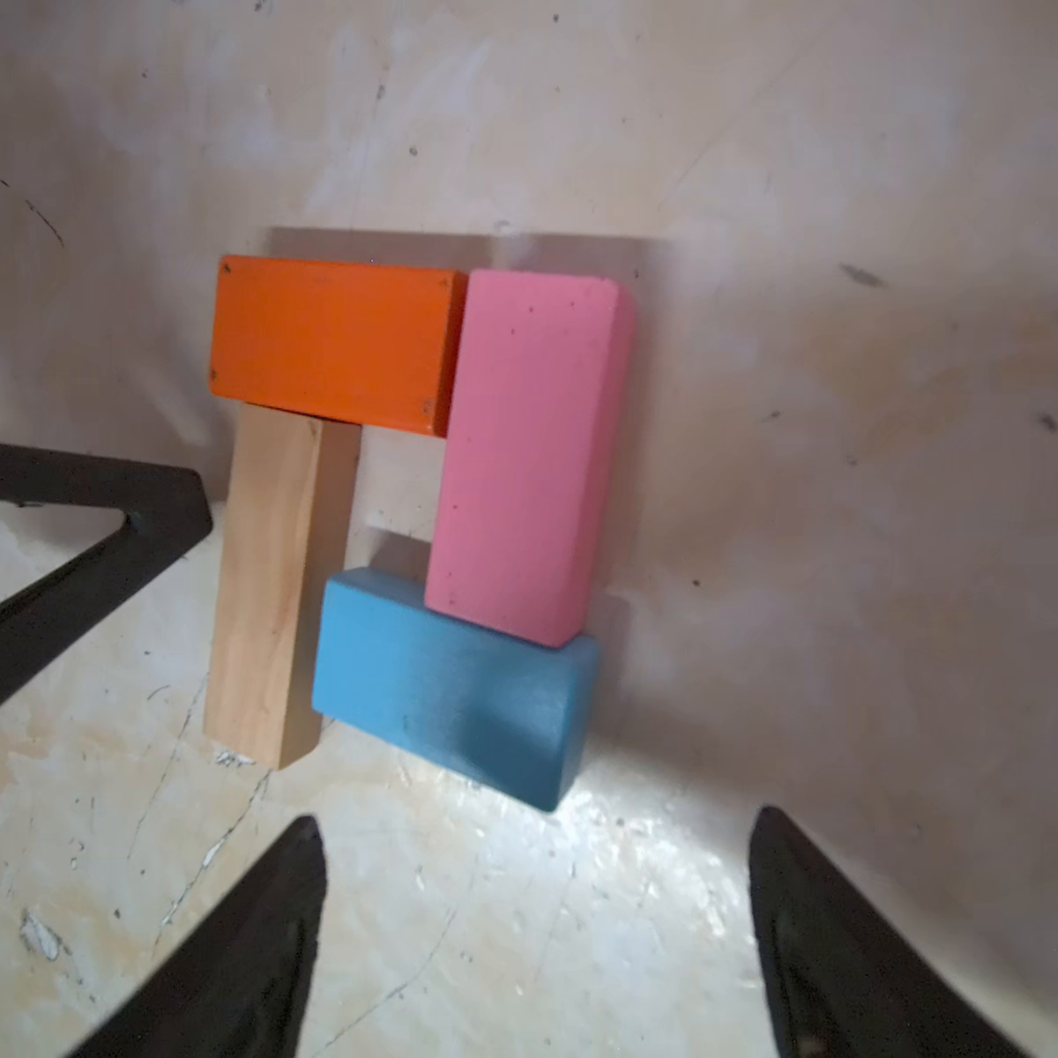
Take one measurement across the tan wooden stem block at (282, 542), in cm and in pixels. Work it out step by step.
Actual span ≈ 7.5 cm
Edges: (253, 759), (300, 415)
Span in the image = √((300 - 253)² + (759 - 415)²) = 347 px
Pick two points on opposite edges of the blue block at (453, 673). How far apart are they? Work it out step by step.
Actual span ≈ 2.8 cm
Edges: (427, 759), (469, 623)
Span in the image = √((469 - 427)² + (759 - 623)²) = 142 px
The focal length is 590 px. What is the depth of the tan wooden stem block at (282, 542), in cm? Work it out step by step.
Distance from the camera = focal length × actual span / span in the image = 590 × 7.5 / 347 = 12.8 cm
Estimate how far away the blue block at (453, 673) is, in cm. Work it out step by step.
Distance from the camera = focal length × actual span / span in the image = 590 × 2.8 / 142 = 11.6 cm
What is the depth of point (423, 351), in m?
0.113
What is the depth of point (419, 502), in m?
0.133
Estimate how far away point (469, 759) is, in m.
0.114
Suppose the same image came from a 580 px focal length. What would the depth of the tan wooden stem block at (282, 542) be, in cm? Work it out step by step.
Distance from the camera = focal length × actual span / span in the image = 580 × 7.5 / 347 = 12.5 cm
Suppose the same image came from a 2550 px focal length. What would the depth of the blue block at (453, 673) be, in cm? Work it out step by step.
Distance from the camera = focal length × actual span / span in the image = 2550 × 2.8 / 142 = 50.3 cm
